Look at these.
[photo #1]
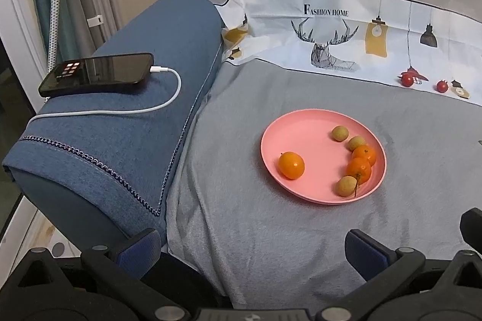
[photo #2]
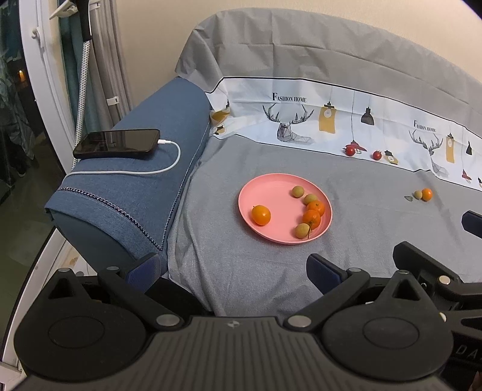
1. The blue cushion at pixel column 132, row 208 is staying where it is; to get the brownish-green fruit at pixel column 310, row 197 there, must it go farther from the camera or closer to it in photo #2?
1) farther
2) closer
2)
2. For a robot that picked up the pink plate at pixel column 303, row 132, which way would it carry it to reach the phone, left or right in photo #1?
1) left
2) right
1)
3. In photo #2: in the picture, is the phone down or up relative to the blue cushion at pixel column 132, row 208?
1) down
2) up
2)
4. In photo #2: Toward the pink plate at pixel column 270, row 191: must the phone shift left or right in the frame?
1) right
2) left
1)
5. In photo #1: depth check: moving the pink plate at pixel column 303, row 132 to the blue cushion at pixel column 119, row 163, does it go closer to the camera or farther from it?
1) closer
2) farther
1)
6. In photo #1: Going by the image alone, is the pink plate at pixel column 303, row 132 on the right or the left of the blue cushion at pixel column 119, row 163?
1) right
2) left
1)
